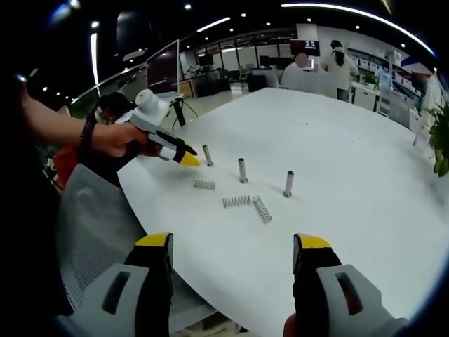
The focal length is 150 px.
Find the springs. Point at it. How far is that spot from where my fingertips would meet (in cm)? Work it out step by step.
Where the fingertips would meet: at (234, 239), depth ≈ 12.5 cm
Springs: at (237, 202), depth ≈ 28.4 cm
Forward = object depth - fingertip depth = 28.4 - 12.5 = 15.9 cm
Right of the fingertips ≈ 1.0 cm
Down from the fingertips ≈ -0.2 cm
Distance = sqrt(forward^2 + right^2 + down^2) = sqrt(15.9^2 + 1.0^2 + (-0.2)^2) = 15.9 cm
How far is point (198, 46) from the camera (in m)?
4.243
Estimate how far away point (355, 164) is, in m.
0.296
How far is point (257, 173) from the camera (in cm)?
33.6
